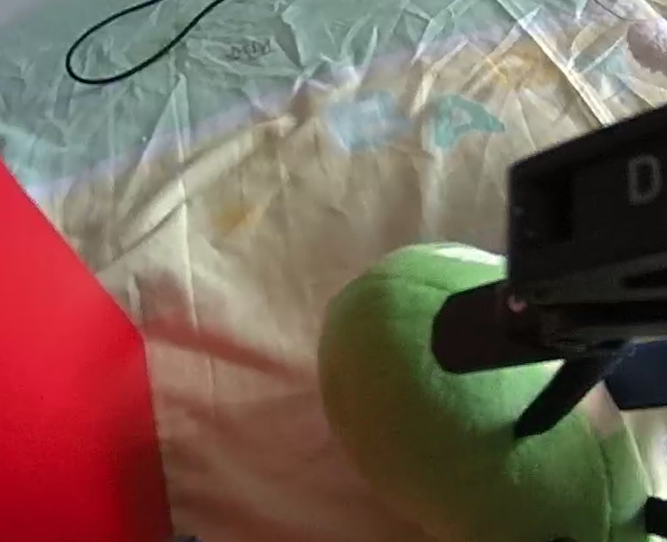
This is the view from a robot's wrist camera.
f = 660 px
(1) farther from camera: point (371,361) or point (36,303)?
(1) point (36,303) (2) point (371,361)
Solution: (1)
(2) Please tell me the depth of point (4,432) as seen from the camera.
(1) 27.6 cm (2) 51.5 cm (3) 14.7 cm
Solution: (3)
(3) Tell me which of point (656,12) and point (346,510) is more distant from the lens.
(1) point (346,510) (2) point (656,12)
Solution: (2)
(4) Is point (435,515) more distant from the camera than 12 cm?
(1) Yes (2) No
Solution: (1)
